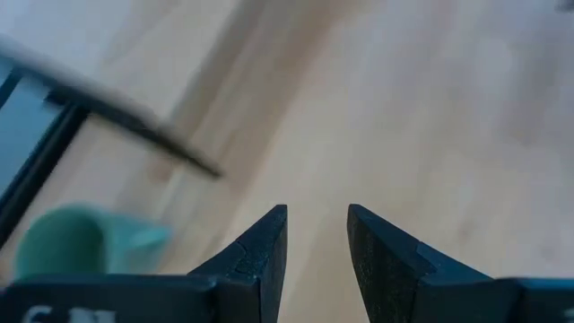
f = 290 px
[INFO] the green mug at (62,246) fingertip range (cm): 30.7
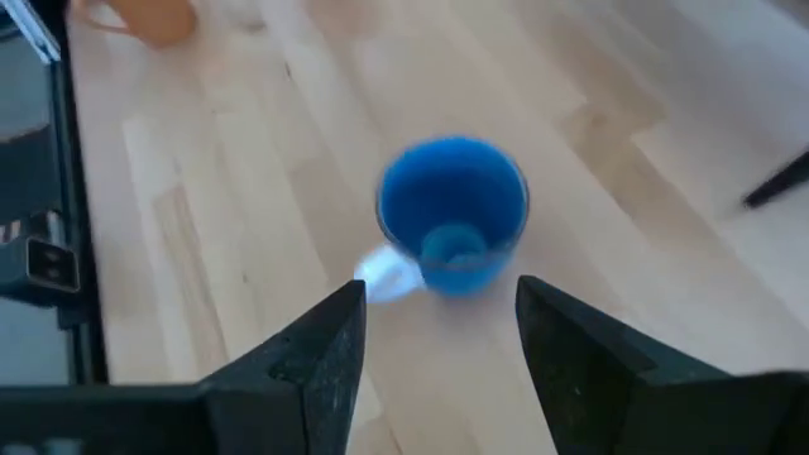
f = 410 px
[INFO] the blue mug at (453,215) fingertip range (cm): 20.2
